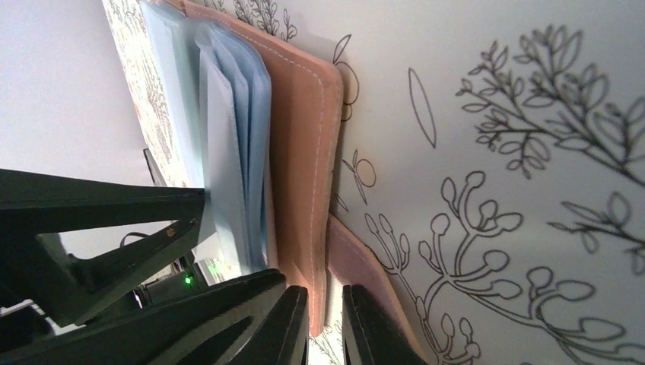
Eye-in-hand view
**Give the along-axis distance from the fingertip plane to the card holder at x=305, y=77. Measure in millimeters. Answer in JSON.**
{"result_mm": 7}

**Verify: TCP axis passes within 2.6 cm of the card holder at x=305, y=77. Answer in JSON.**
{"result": false}

